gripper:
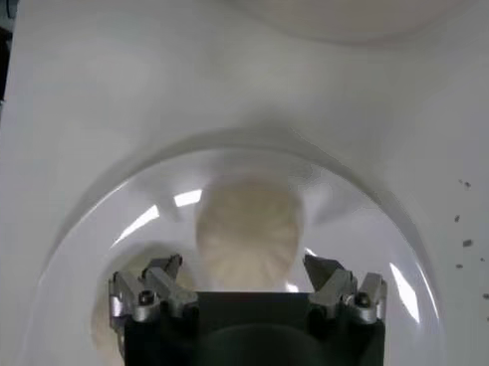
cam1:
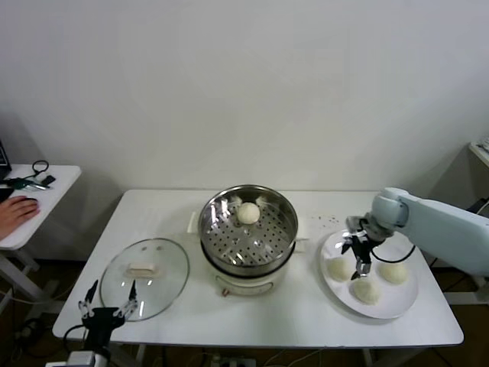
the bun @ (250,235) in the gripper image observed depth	27cm
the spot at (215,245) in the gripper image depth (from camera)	27cm
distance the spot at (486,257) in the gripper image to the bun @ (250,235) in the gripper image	20cm
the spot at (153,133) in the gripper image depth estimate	28cm
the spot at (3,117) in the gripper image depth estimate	27cm
